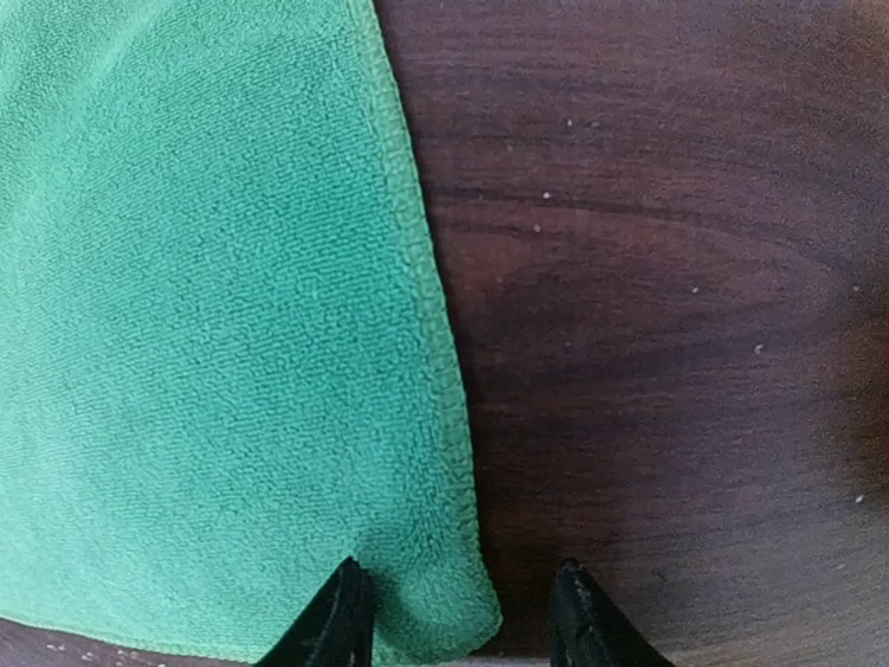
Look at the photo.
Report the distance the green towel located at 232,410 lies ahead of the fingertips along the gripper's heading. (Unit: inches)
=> approximately 0.7 inches
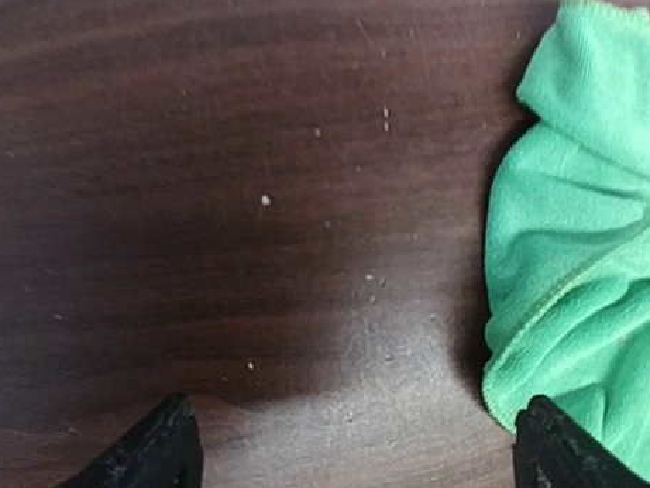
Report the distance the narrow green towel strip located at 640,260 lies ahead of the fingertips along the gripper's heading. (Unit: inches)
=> approximately 3.5 inches
